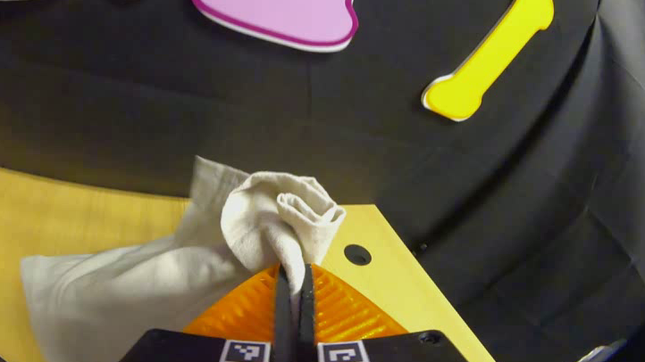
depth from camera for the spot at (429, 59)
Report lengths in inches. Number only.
11.6
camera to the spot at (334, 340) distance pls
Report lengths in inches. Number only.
3.1
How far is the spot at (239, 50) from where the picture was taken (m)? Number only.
0.220
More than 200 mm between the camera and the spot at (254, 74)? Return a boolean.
True
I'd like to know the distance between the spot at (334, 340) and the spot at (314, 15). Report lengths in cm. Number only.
25.7
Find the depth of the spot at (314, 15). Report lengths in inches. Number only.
8.3
